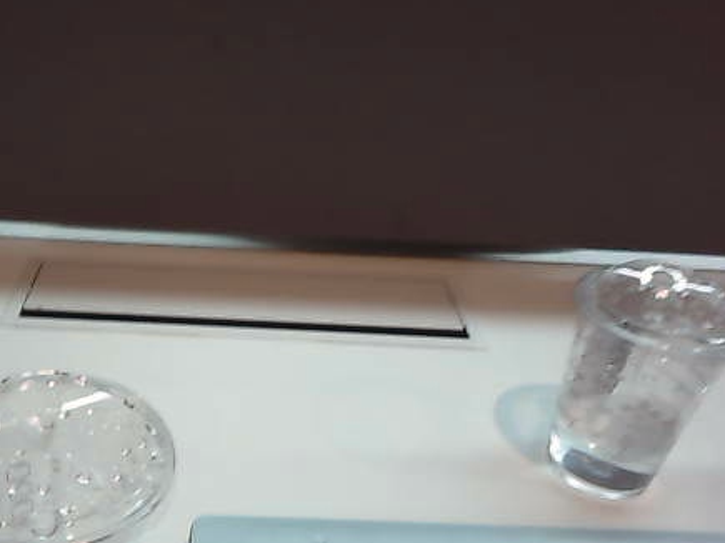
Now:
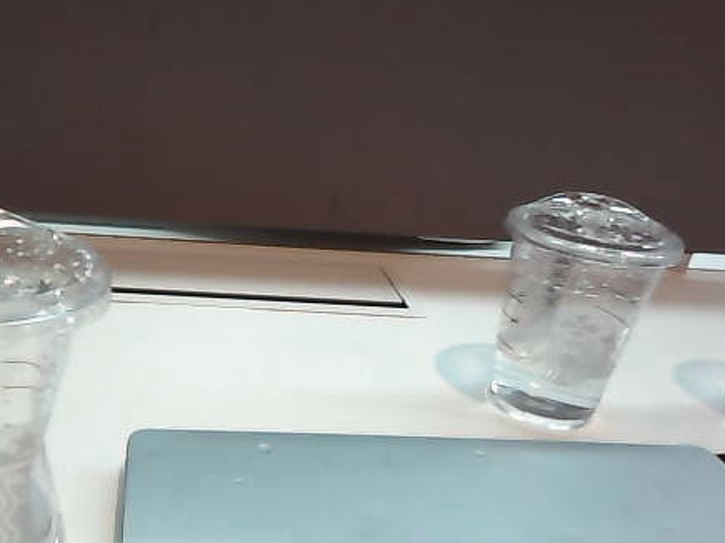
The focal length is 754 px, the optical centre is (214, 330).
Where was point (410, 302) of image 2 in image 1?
[472, 329]
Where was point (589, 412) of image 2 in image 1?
[647, 479]
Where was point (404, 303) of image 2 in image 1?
[465, 332]
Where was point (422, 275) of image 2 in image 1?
[486, 292]
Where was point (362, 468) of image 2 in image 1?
out of view
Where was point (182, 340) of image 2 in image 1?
[242, 386]
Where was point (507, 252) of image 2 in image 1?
[578, 260]
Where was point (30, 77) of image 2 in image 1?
[92, 100]
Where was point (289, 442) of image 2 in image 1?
[343, 531]
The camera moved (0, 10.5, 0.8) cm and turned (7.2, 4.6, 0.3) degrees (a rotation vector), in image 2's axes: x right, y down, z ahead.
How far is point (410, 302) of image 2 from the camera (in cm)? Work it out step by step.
In image 1: (472, 329)
Lens distortion: small
Without the rotation = (472, 329) rotated by (-7.2, -4.6, -0.3) degrees = (408, 422)
Parallax in y = 422 − 302 = 120 px
Pixels from centre = 422 − 330 = 92 px
Depth = (focal length × move down − pixels from centre × move ahead) / parallax = (754 × 10.5 − 92 × 0.8) / 120 = (7917 − 73.6) / 120 = 7843.4 / 120 = 65.4 cm
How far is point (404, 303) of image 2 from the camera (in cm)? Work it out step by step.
In image 1: (465, 332)
Lens distortion: small
Without the rotation = (465, 332) rotated by (-7.2, -4.6, -0.3) degrees = (401, 425)
Parallax in y = 425 − 303 = 122 px
Pixels from centre = 425 − 330 = 95 px
Depth = (focal length × move down − pixels from centre × move ahead) / parallax = (754 × 10.5 − 95 × 0.8) / 122 = (7917 − 76) / 122 = 7841 / 122 = 64.3 cm
